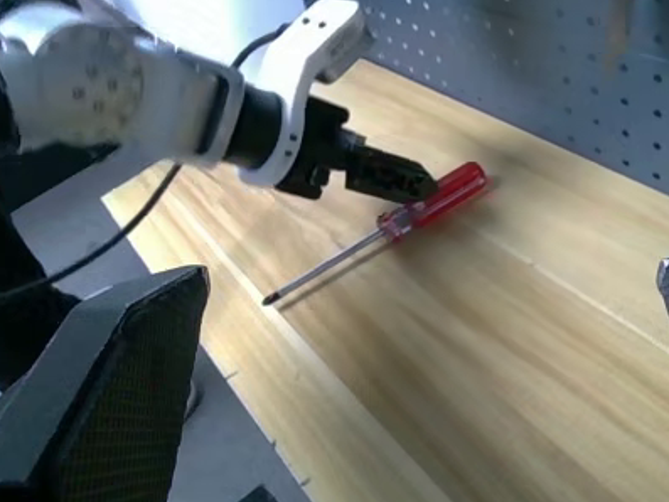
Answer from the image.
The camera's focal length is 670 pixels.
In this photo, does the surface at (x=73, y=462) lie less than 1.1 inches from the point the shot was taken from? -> Nope
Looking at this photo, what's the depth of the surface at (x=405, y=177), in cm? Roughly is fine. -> 44
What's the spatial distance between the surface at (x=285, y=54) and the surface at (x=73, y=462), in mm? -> 351
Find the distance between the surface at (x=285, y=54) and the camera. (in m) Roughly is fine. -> 0.39
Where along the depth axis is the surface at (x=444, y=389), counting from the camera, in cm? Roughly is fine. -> 36
